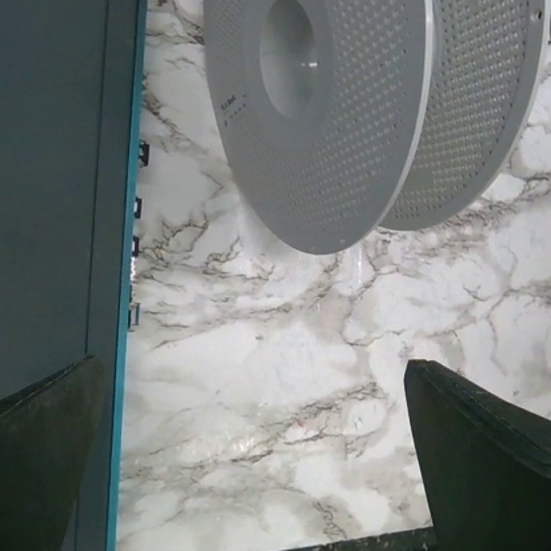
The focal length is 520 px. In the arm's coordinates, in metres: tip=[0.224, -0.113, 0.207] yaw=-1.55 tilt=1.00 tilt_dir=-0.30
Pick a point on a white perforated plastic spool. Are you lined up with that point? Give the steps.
White perforated plastic spool: at (319, 64)
Spot straight below the gripper: (132, 353)
Error right in the picture ~ 0.055 m
Error up in the picture ~ 0.131 m
Picture right, in the arm's axes = (cos(yaw), sin(yaw)) = (cos(-1.55), sin(-1.55)) = (0.021, -1.000)
Picture up, in the arm's axes = (-sin(yaw), cos(yaw)) = (1.000, 0.021)
Move = error right * picture right + error up * picture up = 0.055 * (0.021, -1.000) + 0.131 * (1.000, 0.021) = (0.132, -0.052) m
Target = tip + move = (0.224, -0.113) + (0.132, -0.052) = (0.356, -0.165) m
Distance to move = sqrt(0.132**2 + (-0.052)**2) = 0.142 m
Lined up (within 0.02 m)? 0.142 >= 0.02, so no
